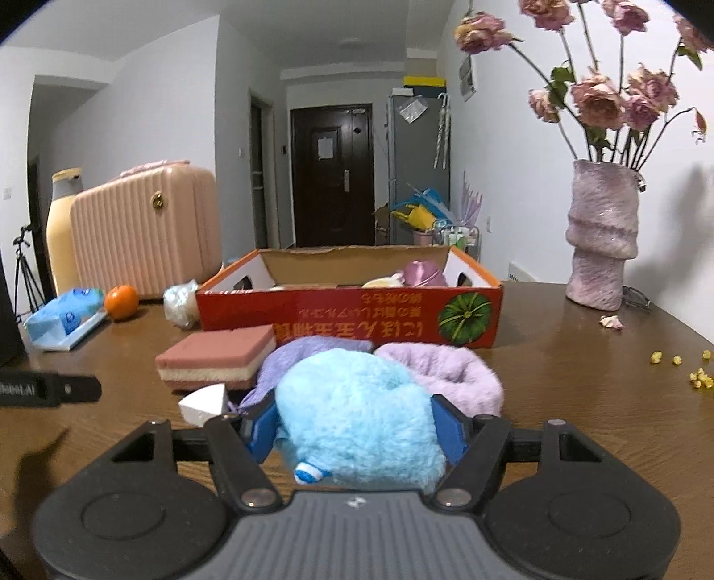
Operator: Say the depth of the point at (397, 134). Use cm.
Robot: 260.4
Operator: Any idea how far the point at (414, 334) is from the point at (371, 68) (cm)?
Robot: 467.3
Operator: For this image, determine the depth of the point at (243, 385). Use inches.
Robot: 10.1
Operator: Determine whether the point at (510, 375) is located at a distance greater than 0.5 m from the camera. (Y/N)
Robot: N
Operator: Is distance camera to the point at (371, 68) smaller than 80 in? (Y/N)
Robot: N
